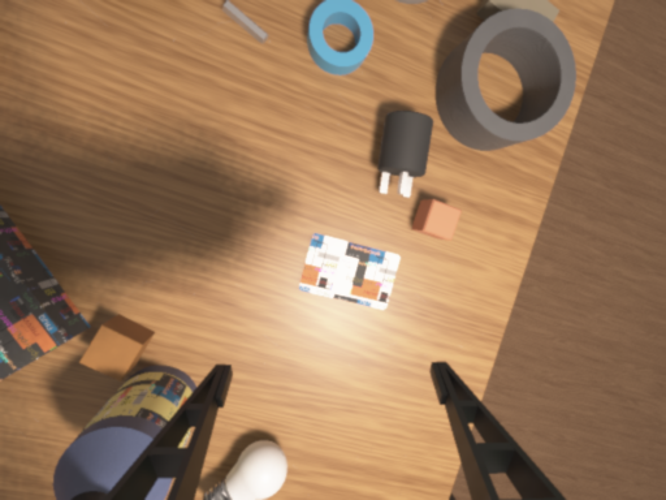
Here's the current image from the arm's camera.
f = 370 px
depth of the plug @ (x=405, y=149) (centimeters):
29.8
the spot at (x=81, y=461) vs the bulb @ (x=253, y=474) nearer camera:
spot at (x=81, y=461)
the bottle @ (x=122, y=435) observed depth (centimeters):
22.3
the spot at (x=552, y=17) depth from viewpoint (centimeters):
32.8
